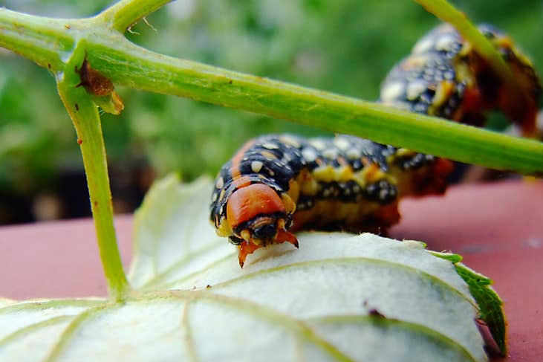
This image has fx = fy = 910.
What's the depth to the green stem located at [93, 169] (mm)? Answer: Depth: 101 mm.
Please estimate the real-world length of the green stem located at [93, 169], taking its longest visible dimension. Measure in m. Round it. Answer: Around 0.03 m long.
